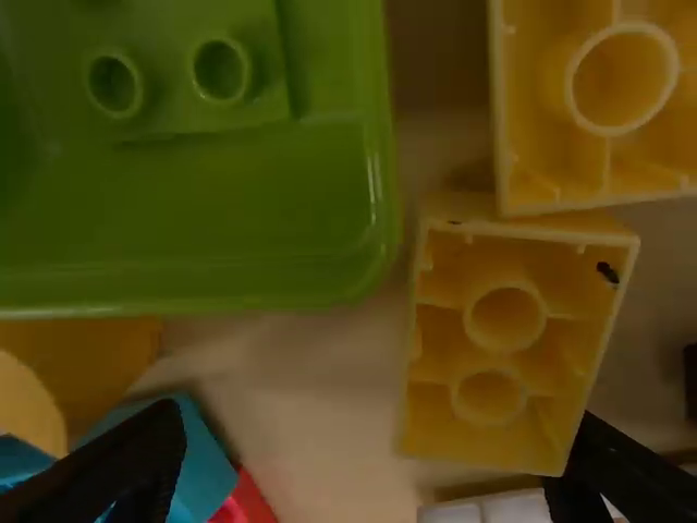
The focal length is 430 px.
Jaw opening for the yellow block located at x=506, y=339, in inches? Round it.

1

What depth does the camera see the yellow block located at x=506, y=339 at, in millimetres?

69

